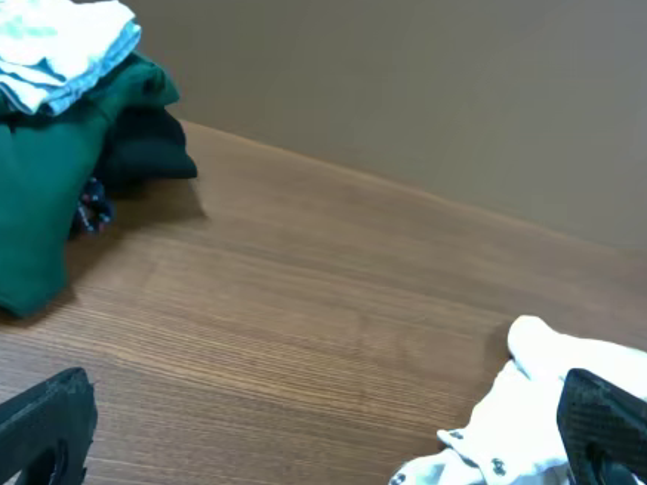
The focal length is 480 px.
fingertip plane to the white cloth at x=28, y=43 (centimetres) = 27.1
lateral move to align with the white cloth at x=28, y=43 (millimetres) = left: 204
